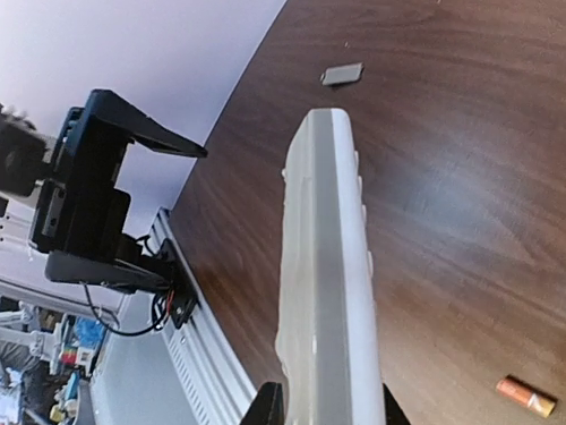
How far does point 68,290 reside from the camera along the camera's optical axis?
774 millimetres

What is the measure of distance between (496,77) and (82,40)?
668 mm

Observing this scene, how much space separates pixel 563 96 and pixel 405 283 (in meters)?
0.20

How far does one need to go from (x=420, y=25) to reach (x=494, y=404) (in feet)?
1.25

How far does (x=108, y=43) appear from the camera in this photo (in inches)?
24.34

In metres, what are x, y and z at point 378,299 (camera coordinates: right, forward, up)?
(0.082, 0.320, -0.076)

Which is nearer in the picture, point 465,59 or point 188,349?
point 465,59

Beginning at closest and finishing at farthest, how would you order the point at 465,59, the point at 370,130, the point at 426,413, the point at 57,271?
the point at 57,271 < the point at 426,413 < the point at 465,59 < the point at 370,130

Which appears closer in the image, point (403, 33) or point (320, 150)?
point (320, 150)

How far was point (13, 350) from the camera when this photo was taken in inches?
100.97

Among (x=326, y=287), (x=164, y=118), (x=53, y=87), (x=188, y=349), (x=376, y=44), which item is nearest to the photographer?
(x=326, y=287)

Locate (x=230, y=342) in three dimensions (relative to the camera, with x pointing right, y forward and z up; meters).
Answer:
(-0.069, 0.470, -0.166)

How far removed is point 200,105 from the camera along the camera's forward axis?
0.75 meters

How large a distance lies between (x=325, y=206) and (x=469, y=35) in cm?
33.4

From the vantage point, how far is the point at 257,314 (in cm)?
44.4

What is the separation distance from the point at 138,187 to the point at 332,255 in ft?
2.48

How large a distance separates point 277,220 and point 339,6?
338mm

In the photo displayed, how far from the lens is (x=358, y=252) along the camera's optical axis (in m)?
0.08

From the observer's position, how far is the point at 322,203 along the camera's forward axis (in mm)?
92

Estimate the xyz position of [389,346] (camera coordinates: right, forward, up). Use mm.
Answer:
(86, 296, -111)

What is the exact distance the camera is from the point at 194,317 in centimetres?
55.7

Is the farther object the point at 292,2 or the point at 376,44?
the point at 292,2

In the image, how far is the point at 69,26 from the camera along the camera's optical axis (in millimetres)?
571
